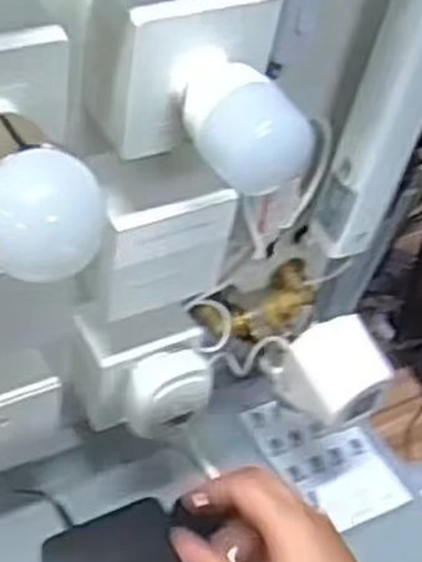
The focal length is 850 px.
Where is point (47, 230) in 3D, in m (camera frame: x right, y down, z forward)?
(-0.070, -0.021, 0.359)

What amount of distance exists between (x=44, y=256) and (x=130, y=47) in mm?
136

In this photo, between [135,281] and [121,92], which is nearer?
[121,92]

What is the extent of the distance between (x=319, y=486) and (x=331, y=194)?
0.957 feet

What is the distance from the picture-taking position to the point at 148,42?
1.419 feet

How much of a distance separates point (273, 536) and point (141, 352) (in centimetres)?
22.2

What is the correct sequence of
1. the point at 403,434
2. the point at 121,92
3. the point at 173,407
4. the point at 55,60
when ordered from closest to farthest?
1. the point at 55,60
2. the point at 121,92
3. the point at 173,407
4. the point at 403,434

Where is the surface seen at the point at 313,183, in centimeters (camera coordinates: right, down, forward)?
(7.7, -7.4, 66.9)

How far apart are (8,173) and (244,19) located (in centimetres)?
17.3

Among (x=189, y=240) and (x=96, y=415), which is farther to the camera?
(x=96, y=415)

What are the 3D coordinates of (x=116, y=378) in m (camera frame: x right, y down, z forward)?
(-0.073, 0.076, 0.649)

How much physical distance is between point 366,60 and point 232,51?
156 mm

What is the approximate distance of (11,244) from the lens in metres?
0.36

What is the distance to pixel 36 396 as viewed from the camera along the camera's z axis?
0.59 m

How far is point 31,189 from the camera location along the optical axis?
35.8 cm

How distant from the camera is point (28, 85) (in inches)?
16.15

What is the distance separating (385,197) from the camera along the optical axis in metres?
0.65

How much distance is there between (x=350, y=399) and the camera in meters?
0.65

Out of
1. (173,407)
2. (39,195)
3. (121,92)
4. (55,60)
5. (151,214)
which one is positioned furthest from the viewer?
(173,407)

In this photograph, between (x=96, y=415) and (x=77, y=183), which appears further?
(x=96, y=415)

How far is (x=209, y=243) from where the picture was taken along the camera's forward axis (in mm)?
577

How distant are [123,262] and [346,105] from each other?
0.21 meters

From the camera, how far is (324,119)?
0.64 metres
